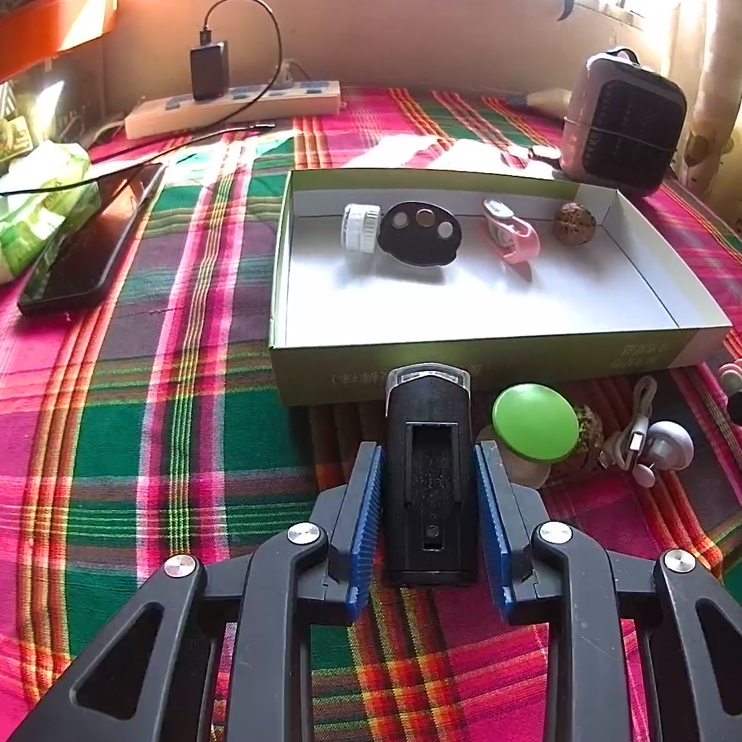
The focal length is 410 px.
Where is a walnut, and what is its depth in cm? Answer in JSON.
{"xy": [575, 223], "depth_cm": 25.9}
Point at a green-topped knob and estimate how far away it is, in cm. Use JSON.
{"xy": [535, 423], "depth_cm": 14.2}
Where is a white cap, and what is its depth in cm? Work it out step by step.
Pixel: (361, 227)
Opposite edges: (356, 252), (363, 204)
Span in pixels = sqrt((363 - 356)**2 + (252 - 204)**2) = 49 px
Physical span ~ 2.7 cm
Distance = focal length * physical span / span in pixels = 410 * 2.7 / 49 = 22.6 cm
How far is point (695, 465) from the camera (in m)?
0.173
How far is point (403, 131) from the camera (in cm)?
38.5
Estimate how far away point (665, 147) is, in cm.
31.6
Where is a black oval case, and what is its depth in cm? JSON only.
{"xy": [421, 232], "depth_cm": 22.9}
